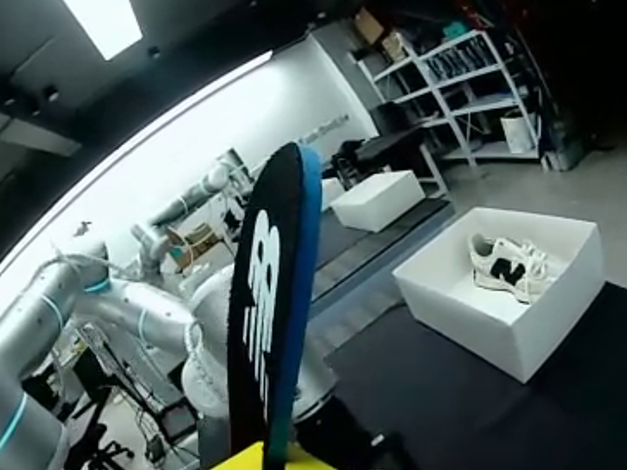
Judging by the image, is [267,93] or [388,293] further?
[267,93]

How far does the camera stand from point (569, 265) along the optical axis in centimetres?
49.6

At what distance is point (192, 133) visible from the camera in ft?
14.205

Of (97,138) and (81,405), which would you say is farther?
(97,138)

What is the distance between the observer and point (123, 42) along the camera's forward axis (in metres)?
1.872

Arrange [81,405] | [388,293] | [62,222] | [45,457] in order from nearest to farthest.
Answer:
[45,457] → [388,293] → [81,405] → [62,222]

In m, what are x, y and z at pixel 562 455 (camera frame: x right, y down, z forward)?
(0.369, 0.280, 0.352)

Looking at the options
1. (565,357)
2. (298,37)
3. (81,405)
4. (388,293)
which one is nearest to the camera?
(565,357)

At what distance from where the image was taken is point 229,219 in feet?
13.496

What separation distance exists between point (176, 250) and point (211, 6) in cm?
315.5

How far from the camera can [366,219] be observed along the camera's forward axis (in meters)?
1.601

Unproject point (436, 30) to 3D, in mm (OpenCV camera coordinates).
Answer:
(1249, -2108, 3071)

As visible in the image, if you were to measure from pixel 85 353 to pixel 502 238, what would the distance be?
2240 millimetres

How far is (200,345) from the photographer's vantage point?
394 millimetres

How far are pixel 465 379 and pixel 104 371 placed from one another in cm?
213.9

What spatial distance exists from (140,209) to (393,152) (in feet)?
9.976

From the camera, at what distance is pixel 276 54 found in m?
4.559

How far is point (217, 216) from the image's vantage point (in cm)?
426.9

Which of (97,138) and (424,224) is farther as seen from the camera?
(97,138)

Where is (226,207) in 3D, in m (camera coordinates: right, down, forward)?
(-1.007, -0.342, 4.171)

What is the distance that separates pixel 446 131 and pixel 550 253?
166.89 inches

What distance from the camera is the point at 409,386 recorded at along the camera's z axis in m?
0.662

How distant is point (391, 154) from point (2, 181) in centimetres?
486.8
